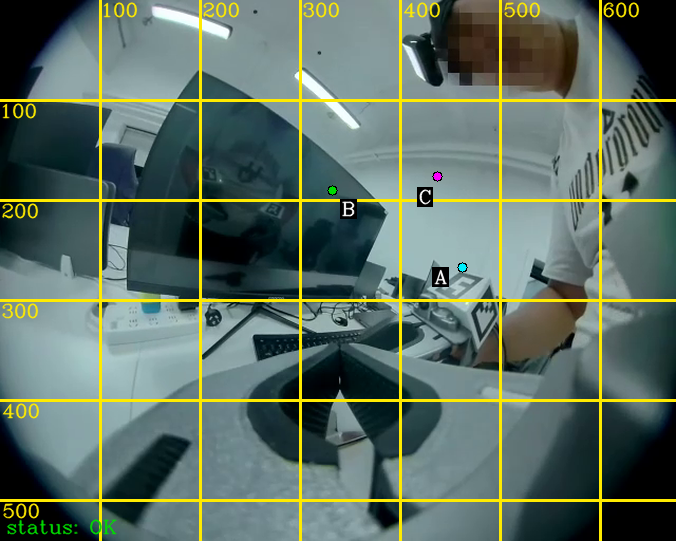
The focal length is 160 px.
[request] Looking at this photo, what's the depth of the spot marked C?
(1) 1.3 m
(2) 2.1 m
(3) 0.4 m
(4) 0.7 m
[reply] 2
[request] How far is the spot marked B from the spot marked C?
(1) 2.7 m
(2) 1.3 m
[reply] 1
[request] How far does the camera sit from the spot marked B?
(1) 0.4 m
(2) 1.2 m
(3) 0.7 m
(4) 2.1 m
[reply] 1
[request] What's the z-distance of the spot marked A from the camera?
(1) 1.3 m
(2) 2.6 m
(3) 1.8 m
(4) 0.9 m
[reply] 3
